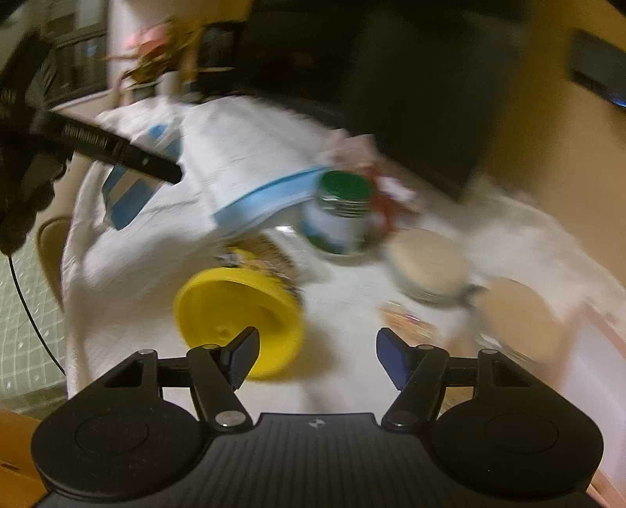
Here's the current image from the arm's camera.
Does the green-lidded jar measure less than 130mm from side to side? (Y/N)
Y.
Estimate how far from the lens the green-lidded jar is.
Approximately 284mm.
